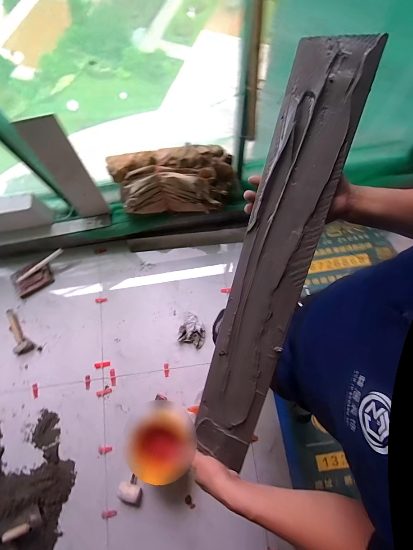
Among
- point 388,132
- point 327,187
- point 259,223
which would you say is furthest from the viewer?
point 388,132

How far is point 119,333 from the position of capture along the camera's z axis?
1.507 meters

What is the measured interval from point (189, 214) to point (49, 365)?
45.66 inches

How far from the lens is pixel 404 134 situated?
1422 mm

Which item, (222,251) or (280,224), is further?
(222,251)

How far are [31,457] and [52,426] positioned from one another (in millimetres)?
159

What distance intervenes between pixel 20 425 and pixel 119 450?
0.561 metres

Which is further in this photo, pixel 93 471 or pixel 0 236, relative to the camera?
pixel 0 236

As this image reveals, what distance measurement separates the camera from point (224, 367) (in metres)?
0.533

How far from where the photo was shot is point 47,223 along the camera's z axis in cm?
149.4

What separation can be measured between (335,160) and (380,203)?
104mm

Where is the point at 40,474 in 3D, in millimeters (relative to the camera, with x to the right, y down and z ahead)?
(-829, 995, 1312)

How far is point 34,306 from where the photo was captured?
61.13 inches

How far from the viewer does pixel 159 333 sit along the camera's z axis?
148.3 cm

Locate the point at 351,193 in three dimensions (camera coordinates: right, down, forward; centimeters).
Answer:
(23.1, -13.0, 42.0)

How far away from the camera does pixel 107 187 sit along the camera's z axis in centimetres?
152.5

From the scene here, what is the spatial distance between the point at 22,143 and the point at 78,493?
5.371 feet

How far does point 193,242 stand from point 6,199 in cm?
101.0

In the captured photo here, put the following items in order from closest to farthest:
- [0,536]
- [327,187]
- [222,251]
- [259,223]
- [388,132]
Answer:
1. [327,187]
2. [259,223]
3. [0,536]
4. [388,132]
5. [222,251]

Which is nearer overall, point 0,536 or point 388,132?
point 0,536

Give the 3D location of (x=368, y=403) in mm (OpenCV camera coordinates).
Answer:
(155, 123, 252)

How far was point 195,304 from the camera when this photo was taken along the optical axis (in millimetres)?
1513

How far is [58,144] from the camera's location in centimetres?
113.9
